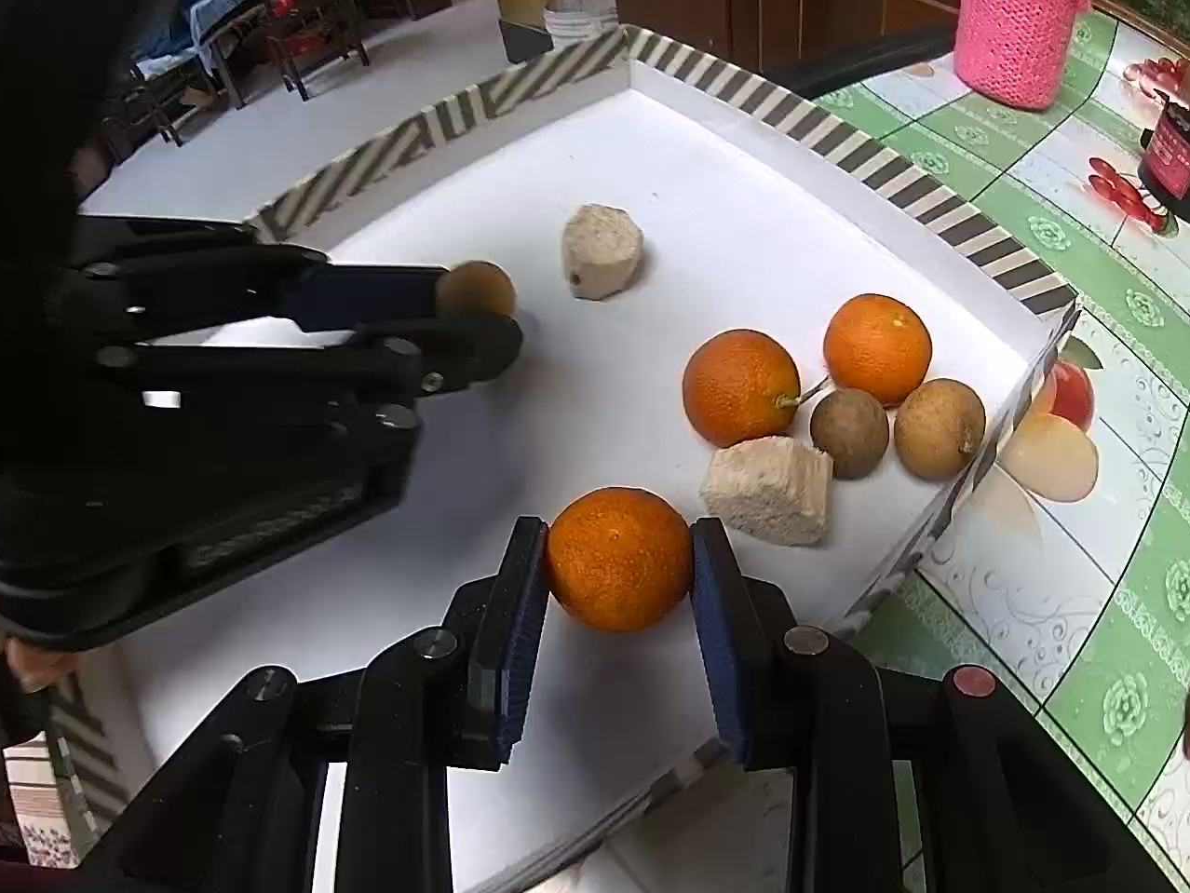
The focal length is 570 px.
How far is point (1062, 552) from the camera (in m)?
0.126
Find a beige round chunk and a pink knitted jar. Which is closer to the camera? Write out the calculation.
Beige round chunk: at (601, 239), depth ≈ 17.7 cm
Pink knitted jar: at (1016, 20), depth ≈ 21.8 cm
Depths: 17.7 < 21.8
Closer to the camera: beige round chunk
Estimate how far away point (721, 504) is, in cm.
13.5
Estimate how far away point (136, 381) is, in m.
0.071
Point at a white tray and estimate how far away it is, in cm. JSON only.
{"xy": [763, 235], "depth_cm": 19.7}
